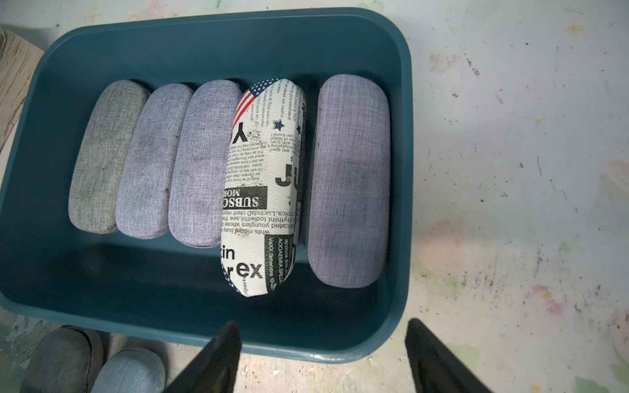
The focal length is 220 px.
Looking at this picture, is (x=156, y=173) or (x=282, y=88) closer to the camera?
(x=282, y=88)

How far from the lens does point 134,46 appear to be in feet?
0.741

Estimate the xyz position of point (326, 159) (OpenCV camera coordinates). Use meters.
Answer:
(0.008, -0.029, 0.164)

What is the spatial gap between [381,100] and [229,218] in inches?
5.98

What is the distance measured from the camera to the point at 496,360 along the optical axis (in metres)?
0.190

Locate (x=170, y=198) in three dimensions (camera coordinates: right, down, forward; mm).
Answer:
(-139, -3, 211)

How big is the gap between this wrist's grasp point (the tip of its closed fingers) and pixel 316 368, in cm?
15.1

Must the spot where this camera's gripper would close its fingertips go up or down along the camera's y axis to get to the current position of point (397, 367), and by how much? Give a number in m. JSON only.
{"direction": "down", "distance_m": 0.089}

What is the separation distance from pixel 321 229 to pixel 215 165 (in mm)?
123

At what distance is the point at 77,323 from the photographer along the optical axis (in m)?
0.170

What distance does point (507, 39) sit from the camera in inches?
9.14

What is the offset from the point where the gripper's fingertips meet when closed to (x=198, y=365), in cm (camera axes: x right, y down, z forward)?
(-3.8, -0.2, -2.6)

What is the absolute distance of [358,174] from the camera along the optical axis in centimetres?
16.2

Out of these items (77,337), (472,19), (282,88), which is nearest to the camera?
(282,88)

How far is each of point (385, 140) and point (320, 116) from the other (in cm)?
5.4

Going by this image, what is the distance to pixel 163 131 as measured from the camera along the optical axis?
22.7cm

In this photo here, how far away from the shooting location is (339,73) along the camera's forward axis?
22.9 centimetres

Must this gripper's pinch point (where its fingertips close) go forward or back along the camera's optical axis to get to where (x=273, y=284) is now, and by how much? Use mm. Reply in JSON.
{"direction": "forward", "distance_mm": 71}

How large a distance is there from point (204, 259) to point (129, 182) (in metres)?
0.103

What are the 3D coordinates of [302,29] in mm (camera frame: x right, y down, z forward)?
(-11, -141, 195)

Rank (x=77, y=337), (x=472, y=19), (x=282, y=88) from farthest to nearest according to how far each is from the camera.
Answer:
(x=472, y=19) → (x=77, y=337) → (x=282, y=88)

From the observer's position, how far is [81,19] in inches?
12.91

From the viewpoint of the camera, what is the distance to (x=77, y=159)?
23.3cm

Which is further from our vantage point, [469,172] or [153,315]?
[469,172]

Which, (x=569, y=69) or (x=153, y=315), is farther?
(x=569, y=69)

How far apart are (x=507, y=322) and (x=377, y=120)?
7.84 inches

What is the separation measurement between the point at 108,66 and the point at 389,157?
0.312 metres
